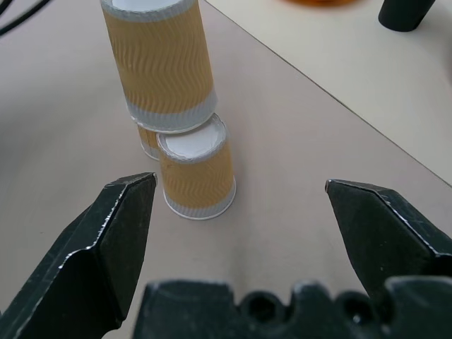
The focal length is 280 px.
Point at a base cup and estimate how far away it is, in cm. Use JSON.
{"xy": [196, 169], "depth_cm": 20.1}
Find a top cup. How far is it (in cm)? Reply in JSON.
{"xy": [159, 63], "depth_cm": 15.7}
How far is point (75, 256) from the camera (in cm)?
5.6
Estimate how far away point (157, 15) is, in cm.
13.8
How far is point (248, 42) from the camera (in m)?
0.415
